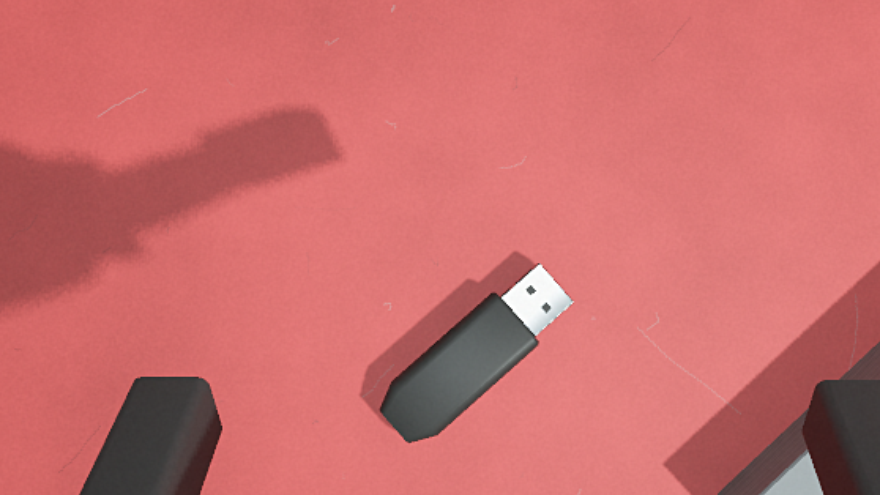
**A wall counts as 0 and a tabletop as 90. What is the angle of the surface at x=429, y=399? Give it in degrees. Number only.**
90

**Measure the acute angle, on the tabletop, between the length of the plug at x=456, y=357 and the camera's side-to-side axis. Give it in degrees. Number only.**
41

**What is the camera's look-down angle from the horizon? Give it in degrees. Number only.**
87

